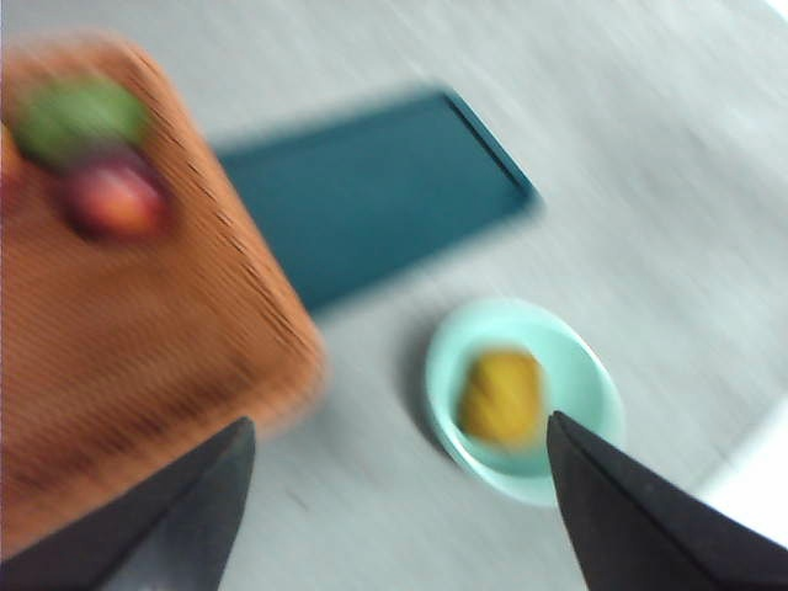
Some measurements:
> The green fruit at (72, 113) is how far from the camera, in cm? Tell me briefly.
About 34.2 centimetres from the camera.
> The wicker basket at (138, 347) is how far from the camera, in cm? Answer in a sentence.
The wicker basket at (138, 347) sits about 33.4 centimetres away.
> How long does the green fruit at (72, 113) measure from end to end, in cm? Tell me briefly.
Around 7.6 centimetres long.
